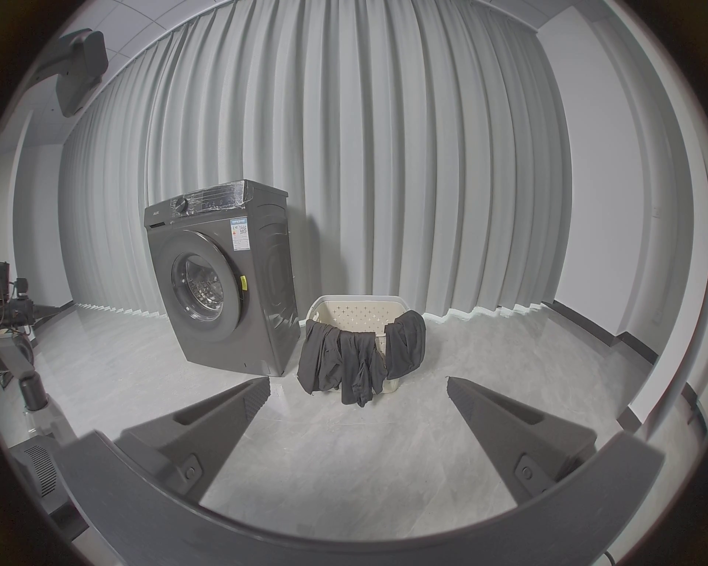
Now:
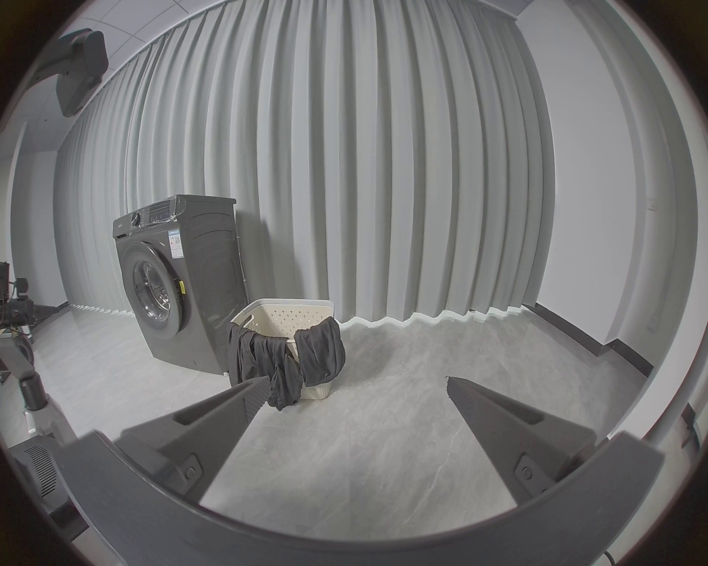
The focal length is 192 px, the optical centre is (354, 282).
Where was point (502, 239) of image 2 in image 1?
[528, 241]
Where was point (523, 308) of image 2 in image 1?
[542, 305]
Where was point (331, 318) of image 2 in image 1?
[413, 312]
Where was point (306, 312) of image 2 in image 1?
[372, 308]
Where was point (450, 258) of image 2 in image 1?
[484, 258]
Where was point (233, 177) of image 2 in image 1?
[277, 170]
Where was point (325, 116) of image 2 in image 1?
[375, 116]
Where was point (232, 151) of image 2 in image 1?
[278, 143]
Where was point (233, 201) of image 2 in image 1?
[286, 194]
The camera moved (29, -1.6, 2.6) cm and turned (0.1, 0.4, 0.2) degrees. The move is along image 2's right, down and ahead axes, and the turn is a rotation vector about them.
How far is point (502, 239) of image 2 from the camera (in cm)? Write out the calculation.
In image 1: (528, 241)
Lens distortion: too large to triangulate
Depth ≈ 110.6 cm
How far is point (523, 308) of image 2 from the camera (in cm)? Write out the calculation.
In image 1: (542, 305)
Lens distortion: too large to triangulate
Depth ≈ 136.5 cm
